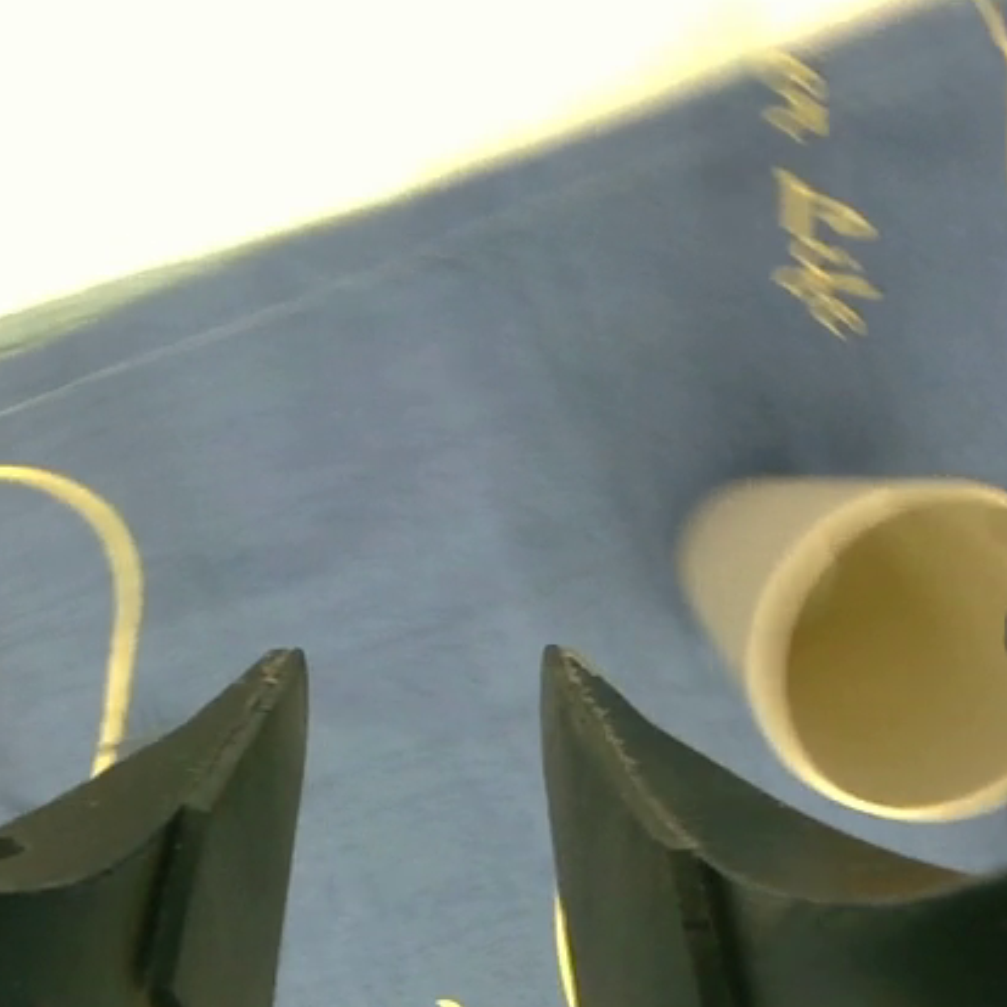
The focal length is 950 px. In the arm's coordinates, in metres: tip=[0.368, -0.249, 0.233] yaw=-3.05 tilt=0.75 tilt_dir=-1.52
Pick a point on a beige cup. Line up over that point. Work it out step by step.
Beige cup: pixel (852, 597)
Going straight down, the gripper lands at: (409, 533)
Offset right in the image ≈ 0.157 m
Offset up in the image ≈ -0.021 m
Image right, in the arm's axes = (cos(yaw), sin(yaw)) = (cos(-3.05), sin(-3.05)) = (-0.996, -0.091)
Image up, in the arm's axes = (-sin(yaw), cos(yaw)) = (0.091, -0.996)
Move = offset right × image right + offset up × image up = 0.157 × (-0.996, -0.091) + (-0.021) × (0.091, -0.996) = (-0.158, 0.007) m
Target = tip + move = (0.368, -0.249) + (-0.158, 0.007) = (0.210, -0.242) m
Distance to move = √((-0.158)² + 0.007²) = 0.158 m
Lined up before moving (within 0.02 m)? 0.158 ≥ 0.02, so no
